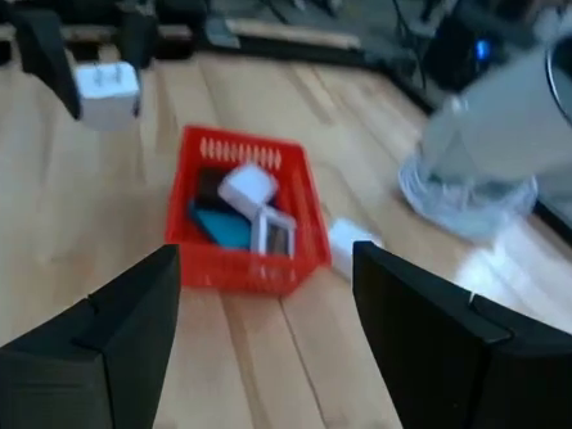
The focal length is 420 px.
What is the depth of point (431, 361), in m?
0.072
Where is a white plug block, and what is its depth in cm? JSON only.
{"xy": [104, 80], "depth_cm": 26.8}
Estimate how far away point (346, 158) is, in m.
0.501
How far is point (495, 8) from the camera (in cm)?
331.5
